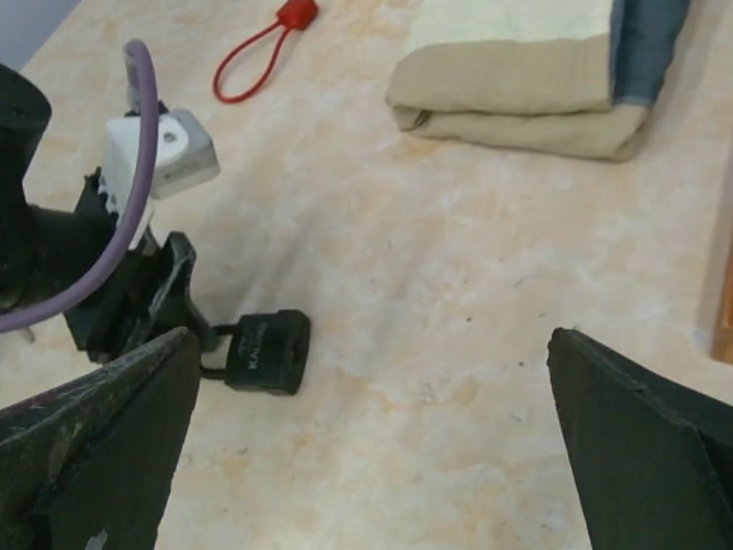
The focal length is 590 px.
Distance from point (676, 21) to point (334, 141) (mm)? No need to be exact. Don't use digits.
two hundred seventy-six millimetres
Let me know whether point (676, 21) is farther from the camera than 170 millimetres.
yes
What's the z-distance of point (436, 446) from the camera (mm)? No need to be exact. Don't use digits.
three hundred fifty-nine millimetres
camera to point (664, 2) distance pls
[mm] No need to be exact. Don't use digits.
four hundred ten millimetres
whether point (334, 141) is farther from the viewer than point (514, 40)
yes
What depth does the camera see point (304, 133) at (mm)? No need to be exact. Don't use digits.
five hundred twenty-four millimetres
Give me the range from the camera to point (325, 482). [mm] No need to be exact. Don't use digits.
three hundred seventy-one millimetres
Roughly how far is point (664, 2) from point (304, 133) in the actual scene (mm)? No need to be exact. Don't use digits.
three hundred one millimetres
